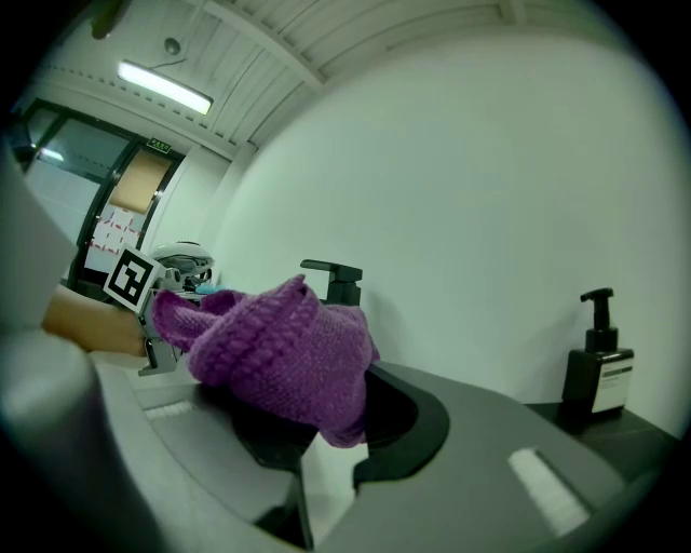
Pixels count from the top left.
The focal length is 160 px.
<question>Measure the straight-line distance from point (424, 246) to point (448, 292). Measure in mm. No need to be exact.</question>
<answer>From point (424, 246) to point (448, 292) it is 82 millimetres.</answer>
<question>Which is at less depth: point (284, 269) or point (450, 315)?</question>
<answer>The nearer to the camera, of point (284, 269) and point (450, 315), is point (450, 315).</answer>
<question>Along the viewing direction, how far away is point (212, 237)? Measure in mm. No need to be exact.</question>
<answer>The distance from the camera to point (212, 237) is 1558 millimetres.</answer>
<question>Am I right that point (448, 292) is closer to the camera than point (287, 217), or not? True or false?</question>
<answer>true</answer>
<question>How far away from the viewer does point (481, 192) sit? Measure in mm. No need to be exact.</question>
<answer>From where the picture was taken, point (481, 192) is about 204 millimetres away.</answer>
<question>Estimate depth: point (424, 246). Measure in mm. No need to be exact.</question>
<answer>The depth of point (424, 246) is 249 millimetres.</answer>
